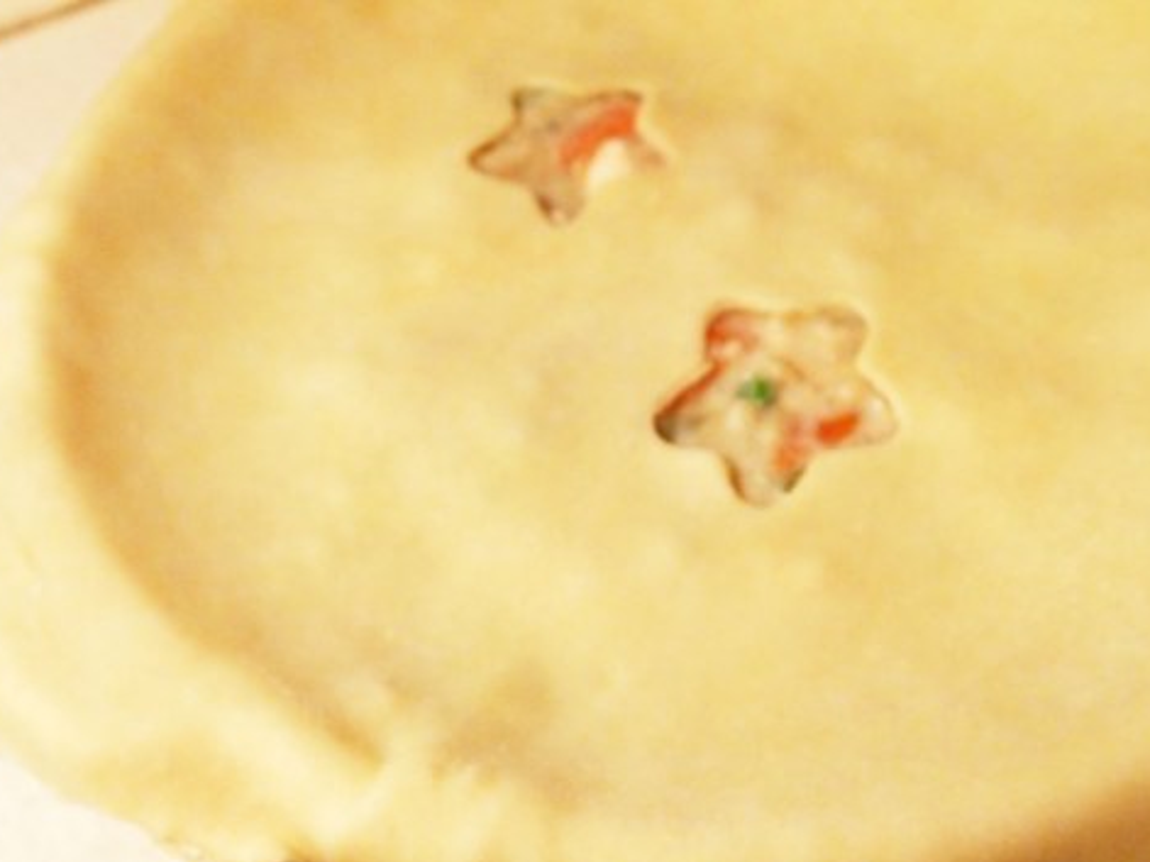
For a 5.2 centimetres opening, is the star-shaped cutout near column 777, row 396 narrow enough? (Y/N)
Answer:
Y
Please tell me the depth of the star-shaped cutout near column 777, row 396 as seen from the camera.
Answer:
34.6 centimetres
